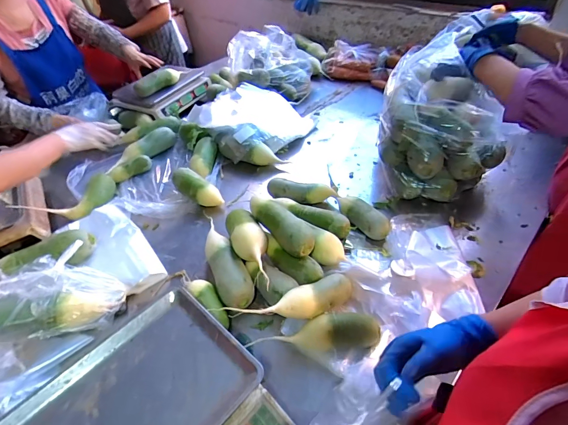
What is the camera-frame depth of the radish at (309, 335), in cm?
58.8
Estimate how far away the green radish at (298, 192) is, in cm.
89.0
